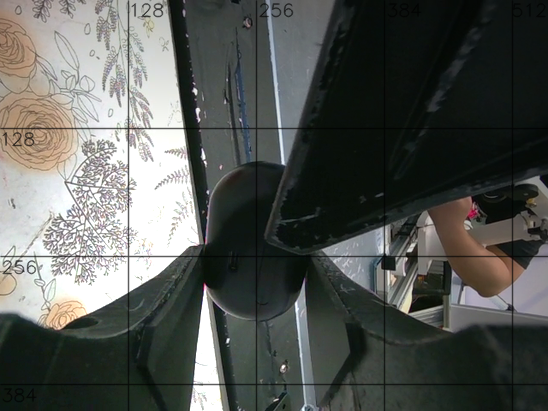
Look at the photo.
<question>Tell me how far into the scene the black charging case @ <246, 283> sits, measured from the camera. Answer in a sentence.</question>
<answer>It's about 13.0 centimeters away.</answer>
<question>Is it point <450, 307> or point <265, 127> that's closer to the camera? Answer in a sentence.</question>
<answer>Point <265, 127> is in front.</answer>
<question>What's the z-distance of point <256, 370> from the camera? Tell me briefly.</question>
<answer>36.2 centimeters.</answer>
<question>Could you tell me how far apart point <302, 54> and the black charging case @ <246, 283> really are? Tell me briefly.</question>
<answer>Around 37.2 centimeters, point to point.</answer>
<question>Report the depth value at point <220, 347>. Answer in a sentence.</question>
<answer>Its depth is about 31.7 centimeters.</answer>
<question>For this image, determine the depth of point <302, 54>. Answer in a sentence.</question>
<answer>Its depth is about 43.7 centimeters.</answer>
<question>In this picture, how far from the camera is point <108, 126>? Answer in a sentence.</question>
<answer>It's roughly 22.1 centimeters from the lens.</answer>
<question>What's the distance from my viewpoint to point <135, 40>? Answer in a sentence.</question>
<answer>I'd estimate 23.6 centimeters.</answer>
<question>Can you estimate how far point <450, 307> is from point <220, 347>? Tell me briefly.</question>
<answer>Roughly 187.4 centimeters.</answer>
